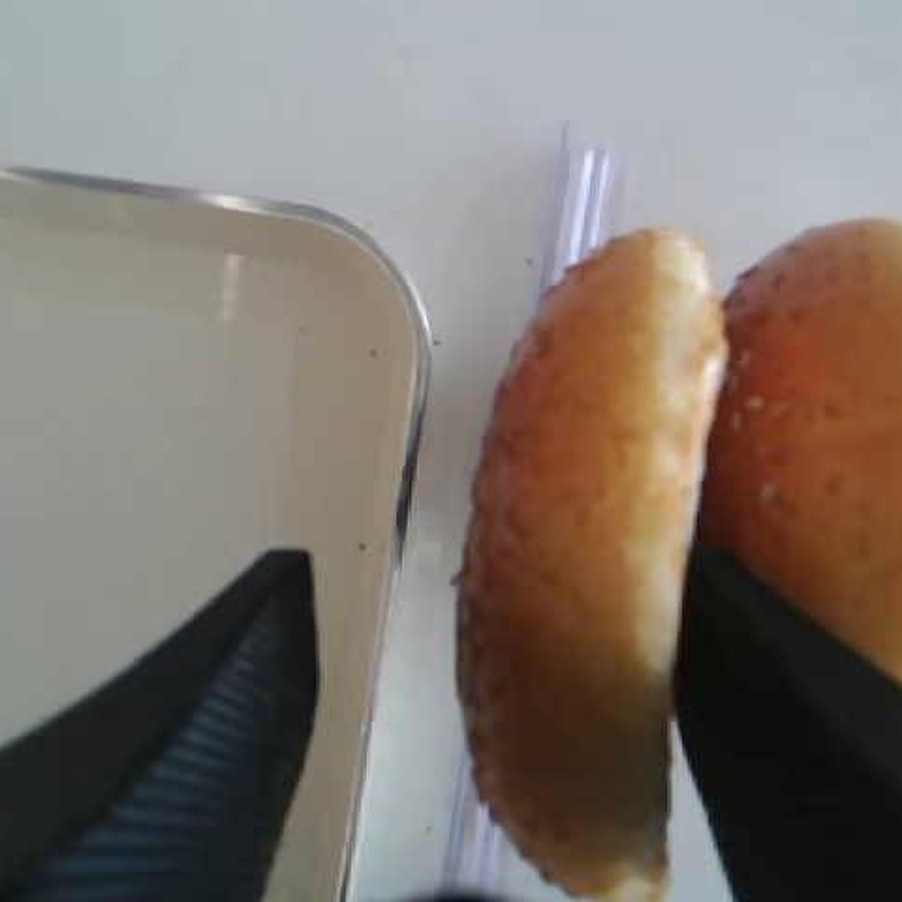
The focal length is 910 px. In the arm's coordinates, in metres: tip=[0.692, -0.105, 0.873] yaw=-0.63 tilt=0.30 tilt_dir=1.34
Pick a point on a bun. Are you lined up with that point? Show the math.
Bun: pixel (589, 545)
Going straight down, the gripper lands at: (496, 610)
Offset right in the picture ≈ 0.012 m
Offset up in the picture ≈ 0.015 m
Picture right, in the arm's axes = (cos(yaw), sin(yaw)) = (cos(-0.63), sin(-0.63)) = (0.808, -0.589)
Picture up, in the arm's axes = (-sin(yaw), cos(yaw)) = (0.589, 0.808)
Move = offset right × picture right + offset up × picture up = 0.012 × (0.808, -0.589) + 0.015 × (0.589, 0.808) = (0.019, 0.005) m
New position = tip + move = (0.692, -0.105) + (0.019, 0.005) = (0.711, -0.100) m
Length of the move = √(0.019² + 0.005²) = 0.01965 m
Lined up (within 0.02 m)? 0.01965 < 0.02, so yes
